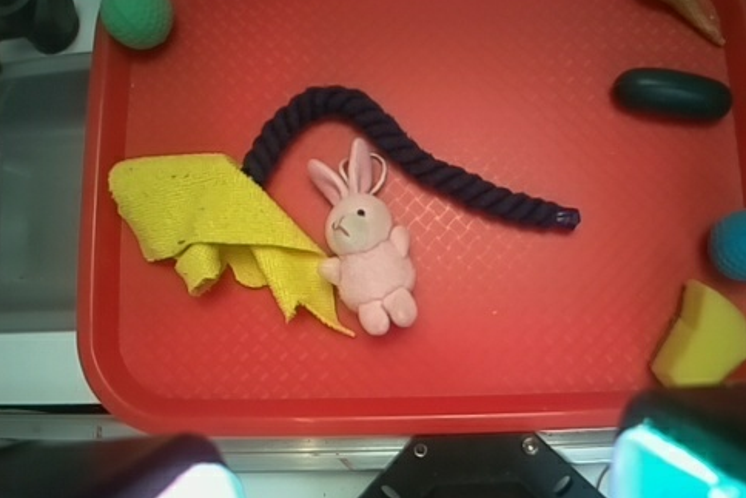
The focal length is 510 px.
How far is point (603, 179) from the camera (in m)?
0.312
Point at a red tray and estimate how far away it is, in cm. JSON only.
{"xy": [429, 404], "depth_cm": 29.2}
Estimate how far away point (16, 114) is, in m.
0.322
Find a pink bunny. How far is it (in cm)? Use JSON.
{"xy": [364, 241], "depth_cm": 27.1}
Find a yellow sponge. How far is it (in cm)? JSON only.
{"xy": [703, 336], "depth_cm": 27.6}
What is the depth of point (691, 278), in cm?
30.7
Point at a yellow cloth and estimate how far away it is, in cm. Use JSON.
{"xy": [215, 218], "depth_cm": 27.6}
